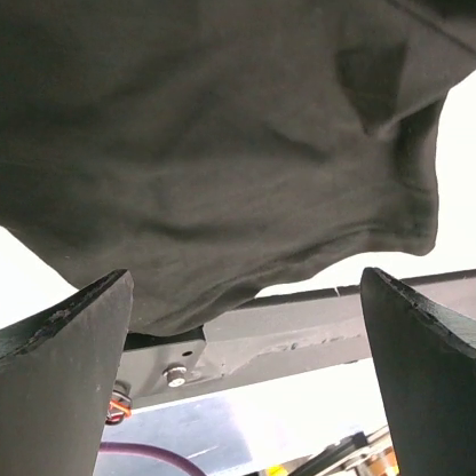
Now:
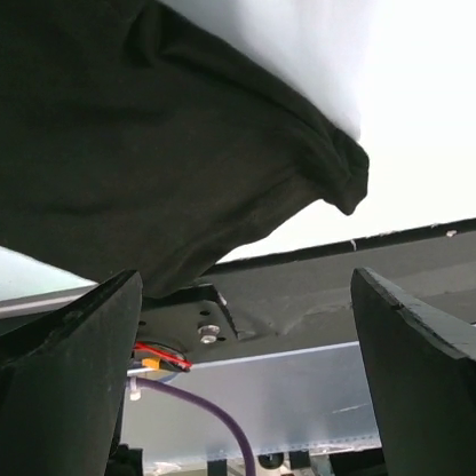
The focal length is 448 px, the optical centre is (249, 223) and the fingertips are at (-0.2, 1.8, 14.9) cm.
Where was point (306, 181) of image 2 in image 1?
[369, 237]
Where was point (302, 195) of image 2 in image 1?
[358, 246]
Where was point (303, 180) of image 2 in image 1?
[367, 236]
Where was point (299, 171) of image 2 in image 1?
[370, 228]
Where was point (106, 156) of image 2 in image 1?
[250, 181]
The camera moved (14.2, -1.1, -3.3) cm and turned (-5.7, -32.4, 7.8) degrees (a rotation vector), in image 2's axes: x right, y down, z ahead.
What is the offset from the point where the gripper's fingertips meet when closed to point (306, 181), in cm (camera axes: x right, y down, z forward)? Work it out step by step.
Same point in image 1: (369, 237)
Lens distortion: small
Without the rotation = (369, 237) rotated by (5.7, 32.4, -7.8) degrees = (734, 141)
Parallax in x = 734 − 306 = 428 px
Pixels from centre = 734 − 249 = 485 px
Depth = (focal length × move right − pixels from centre × move ahead) / parallax = (448 × 14.2 − 485 × (-3.3)) / 428 = (6361.6 − (-1600.5)) / 428 = 7962.1 / 428 = 18.6 cm
Right of the camera = (x − centre x) × depth / focal length = (306 − 249) × 18.6 / 448 = 2.4 cm
Down from the camera = (y − centre y) × depth / focal length = (181 − 223) × 18.6 / 448 = -1.7 cm
From the fingertips = (right, down, depth) − fingertips = (2.4, -1.7, 18.6) − (-0.2, 1.8, 14.9) = (2.6, -3.5, 3.7) cm
Would the fingertips close on that exact spot? no
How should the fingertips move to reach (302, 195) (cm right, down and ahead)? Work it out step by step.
Same point in image 1: (358, 246)
Lens distortion: small
Without the rotation = (358, 246) rotated by (5.7, 32.4, -7.8) degrees = (714, 157)
Parallax in x = 714 − 302 = 412 px
Pixels from centre = 714 − 249 = 465 px
Depth = (focal length × move right − pixels from centre × move ahead) / parallax = (448 × 14.2 − 465 × (-3.3)) / 412 = (6361.6 − (-1534.5)) / 412 = 7896.1 / 412 = 19.2 cm
Right of the camera = (x − centre x) × depth / focal length = (302 − 249) × 19.2 / 448 = 2.3 cm
Down from the camera = (y − centre y) × depth / focal length = (195 − 223) × 19.2 / 448 = -1.2 cm
From the fingertips = (right, down, depth) − fingertips = (2.3, -1.2, 19.2) − (-0.2, 1.8, 14.9) = (2.5, -3.0, 4.3) cm
Would the fingertips close on that exact spot? no
